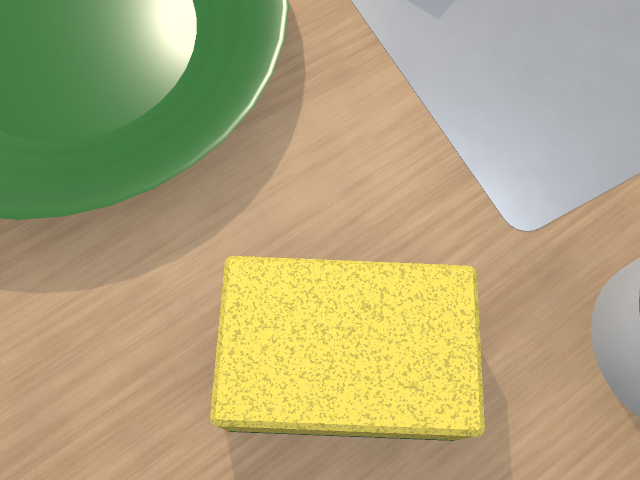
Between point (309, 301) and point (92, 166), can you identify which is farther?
point (92, 166)

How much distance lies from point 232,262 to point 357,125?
10.3cm

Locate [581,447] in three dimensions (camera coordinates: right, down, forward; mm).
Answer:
(102, 81, 243)

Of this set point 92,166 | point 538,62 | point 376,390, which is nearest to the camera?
point 376,390

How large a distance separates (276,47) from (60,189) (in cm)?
11.1

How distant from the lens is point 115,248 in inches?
10.52

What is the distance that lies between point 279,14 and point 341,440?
0.188 meters

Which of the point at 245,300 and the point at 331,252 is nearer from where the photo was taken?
the point at 245,300

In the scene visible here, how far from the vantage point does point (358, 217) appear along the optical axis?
27.4cm

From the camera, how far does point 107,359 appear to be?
251mm

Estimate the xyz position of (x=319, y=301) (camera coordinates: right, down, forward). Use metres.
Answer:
(0.000, 0.022, 0.221)

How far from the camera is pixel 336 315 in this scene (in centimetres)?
21.9

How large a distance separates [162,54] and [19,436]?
0.179 metres

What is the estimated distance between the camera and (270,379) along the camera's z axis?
0.211 meters

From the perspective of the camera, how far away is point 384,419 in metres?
0.207

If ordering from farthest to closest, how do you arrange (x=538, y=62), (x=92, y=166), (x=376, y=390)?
(x=538, y=62) → (x=92, y=166) → (x=376, y=390)

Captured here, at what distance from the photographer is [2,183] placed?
26.0 centimetres

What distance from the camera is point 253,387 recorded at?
210 mm

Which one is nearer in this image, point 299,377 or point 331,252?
point 299,377

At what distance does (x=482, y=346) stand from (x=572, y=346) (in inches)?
1.47

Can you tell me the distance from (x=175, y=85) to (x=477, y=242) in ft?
0.513

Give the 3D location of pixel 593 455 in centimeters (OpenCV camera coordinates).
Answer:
(10.6, 8.4, 24.2)

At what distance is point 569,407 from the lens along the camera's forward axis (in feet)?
0.813
